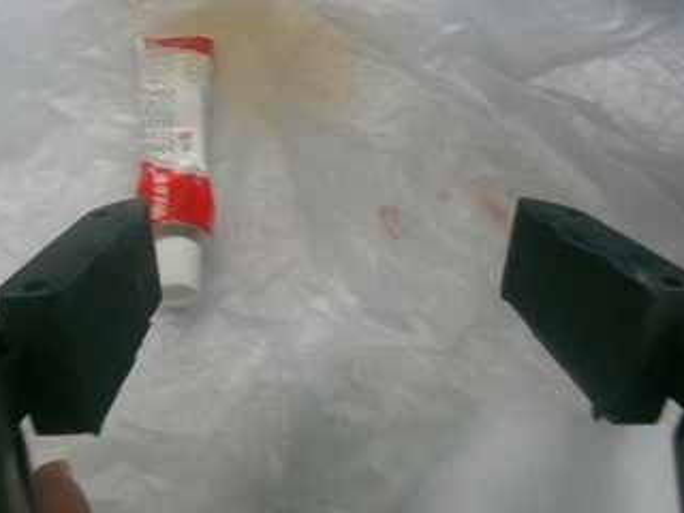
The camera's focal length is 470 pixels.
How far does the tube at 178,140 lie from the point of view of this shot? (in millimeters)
The tube at 178,140 appears at a camera distance of 155mm.
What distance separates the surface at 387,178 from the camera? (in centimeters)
Relative to the camera, the surface at 387,178 sits at a depth of 18.3cm.
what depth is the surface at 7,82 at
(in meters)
The estimated depth of the surface at 7,82 from the camera is 0.169m.
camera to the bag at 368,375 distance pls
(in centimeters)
The camera is separated from the bag at 368,375 by 13.9cm.
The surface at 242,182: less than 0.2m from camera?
Yes
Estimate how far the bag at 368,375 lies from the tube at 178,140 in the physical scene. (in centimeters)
The distance separating the tube at 178,140 and the bag at 368,375 is roughly 10.0cm.
